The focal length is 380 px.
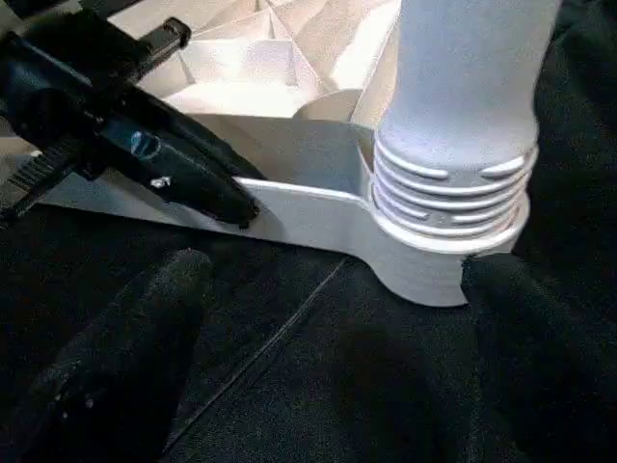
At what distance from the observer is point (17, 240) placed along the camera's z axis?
0.789 feet

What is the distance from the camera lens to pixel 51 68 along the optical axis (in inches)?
5.75

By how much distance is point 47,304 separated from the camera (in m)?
0.198

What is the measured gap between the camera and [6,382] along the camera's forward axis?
166mm

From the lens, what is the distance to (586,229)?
19.2cm

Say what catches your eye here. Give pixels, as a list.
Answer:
- socket (444, 240)
